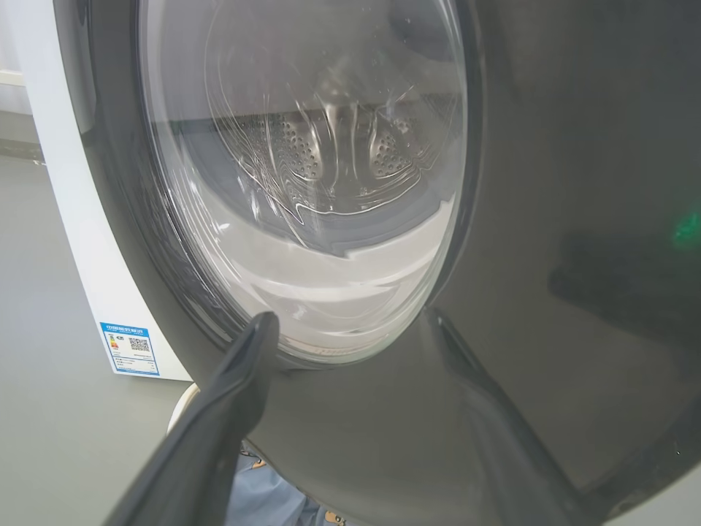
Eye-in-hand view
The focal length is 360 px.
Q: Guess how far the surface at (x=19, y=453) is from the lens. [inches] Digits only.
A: 18.2
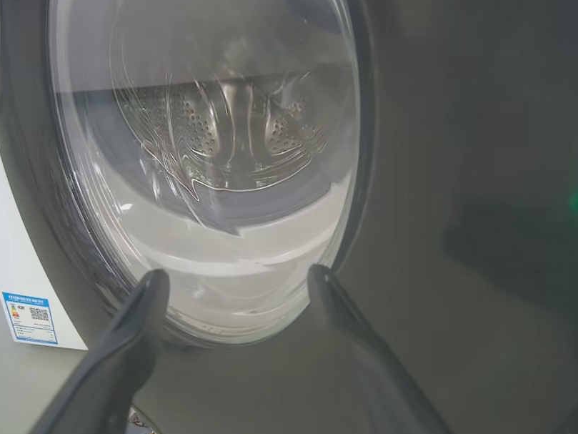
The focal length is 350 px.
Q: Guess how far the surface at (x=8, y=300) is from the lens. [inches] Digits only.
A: 18.1
